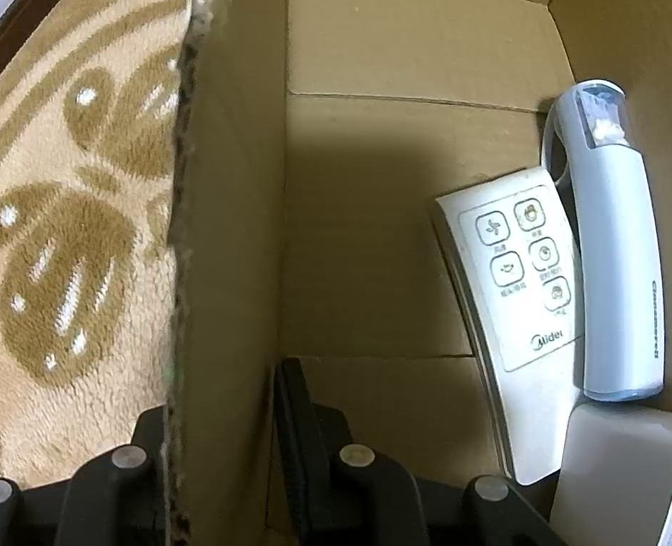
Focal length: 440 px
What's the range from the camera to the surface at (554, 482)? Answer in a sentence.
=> From the lens, the surface at (554, 482) is about 143 mm away.
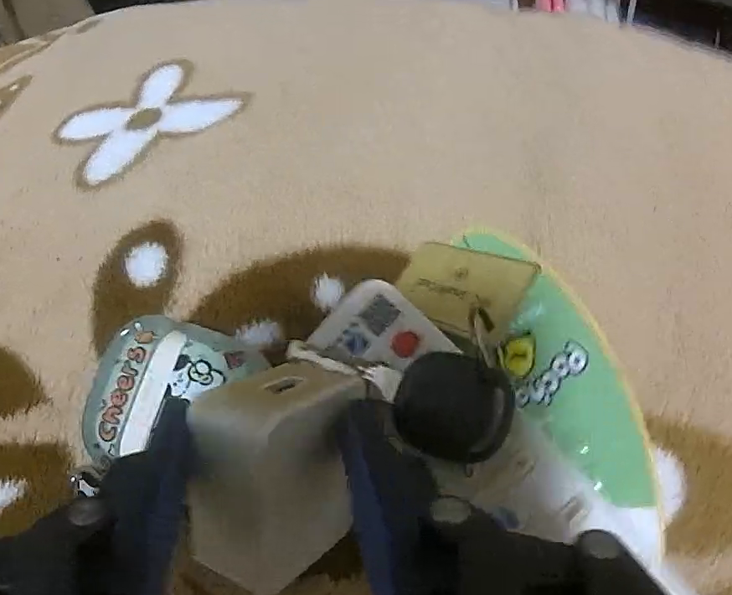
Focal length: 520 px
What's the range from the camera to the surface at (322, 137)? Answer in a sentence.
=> From the lens, the surface at (322, 137) is about 220 mm away.
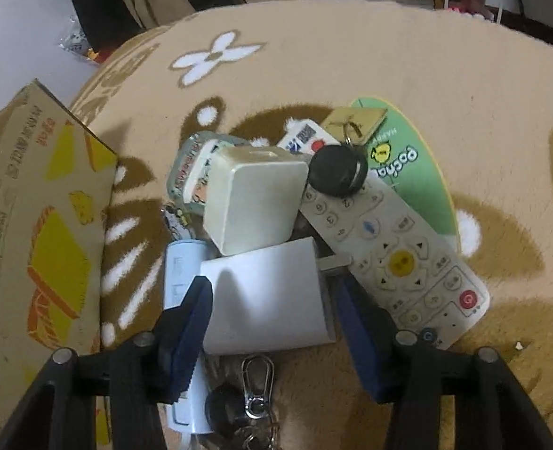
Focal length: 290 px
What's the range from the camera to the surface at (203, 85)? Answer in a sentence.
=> From the lens, the surface at (203, 85) is about 240 mm away.
